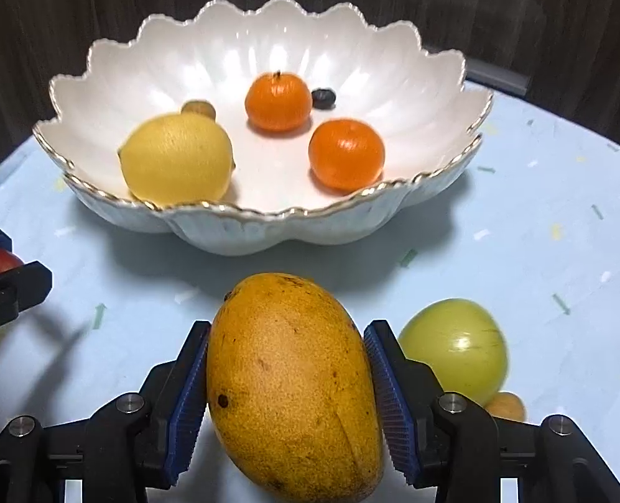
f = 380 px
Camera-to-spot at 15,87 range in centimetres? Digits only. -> 59.0
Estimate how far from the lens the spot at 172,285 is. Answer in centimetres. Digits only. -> 18.6
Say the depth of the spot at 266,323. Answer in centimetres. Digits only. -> 10.1
